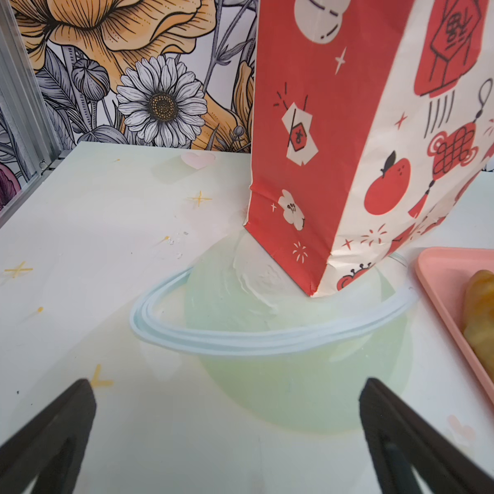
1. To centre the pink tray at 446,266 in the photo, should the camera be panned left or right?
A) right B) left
A
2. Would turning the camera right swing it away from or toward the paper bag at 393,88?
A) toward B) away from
A
